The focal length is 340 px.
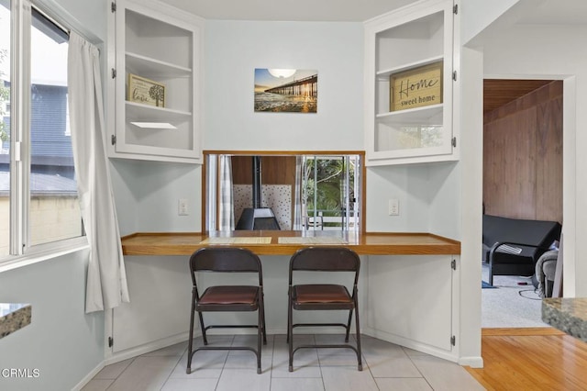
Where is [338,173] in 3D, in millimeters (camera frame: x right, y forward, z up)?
(404, 3018, 200)

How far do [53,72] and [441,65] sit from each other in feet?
7.75

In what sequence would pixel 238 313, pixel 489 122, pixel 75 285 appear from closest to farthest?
pixel 75 285, pixel 238 313, pixel 489 122

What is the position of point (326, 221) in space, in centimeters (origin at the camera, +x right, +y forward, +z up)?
(30, 306, -24)

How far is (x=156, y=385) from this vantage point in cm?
197

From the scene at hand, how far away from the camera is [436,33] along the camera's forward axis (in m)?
2.39

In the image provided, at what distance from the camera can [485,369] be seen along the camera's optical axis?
2.19 meters

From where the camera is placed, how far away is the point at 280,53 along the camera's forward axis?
264cm

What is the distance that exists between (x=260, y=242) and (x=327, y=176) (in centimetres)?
105

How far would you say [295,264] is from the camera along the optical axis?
6.68 ft

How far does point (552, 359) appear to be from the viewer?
2336 millimetres

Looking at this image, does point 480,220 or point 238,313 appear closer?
point 480,220

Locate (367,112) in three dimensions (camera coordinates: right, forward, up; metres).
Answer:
(0.57, 2.63, 0.64)

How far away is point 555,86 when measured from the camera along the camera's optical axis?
407 cm

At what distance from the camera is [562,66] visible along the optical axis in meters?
2.67

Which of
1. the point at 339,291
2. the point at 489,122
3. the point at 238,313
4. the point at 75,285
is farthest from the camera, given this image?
the point at 489,122

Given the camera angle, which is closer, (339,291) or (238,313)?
(339,291)

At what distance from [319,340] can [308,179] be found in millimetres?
1319

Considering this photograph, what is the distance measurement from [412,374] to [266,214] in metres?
1.60

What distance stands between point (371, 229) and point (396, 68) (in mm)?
1225

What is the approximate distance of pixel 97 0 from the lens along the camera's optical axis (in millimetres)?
2105

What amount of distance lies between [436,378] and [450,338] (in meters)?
0.31

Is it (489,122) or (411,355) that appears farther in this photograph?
(489,122)
